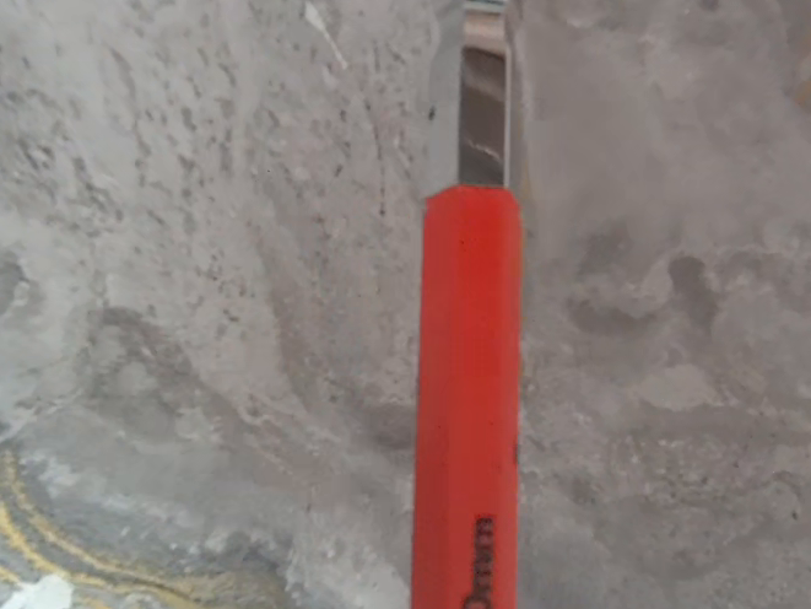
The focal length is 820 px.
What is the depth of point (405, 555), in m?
0.147
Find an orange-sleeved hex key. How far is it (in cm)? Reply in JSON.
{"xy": [468, 392], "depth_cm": 8.7}
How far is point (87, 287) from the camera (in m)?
0.121
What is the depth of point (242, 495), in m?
0.135
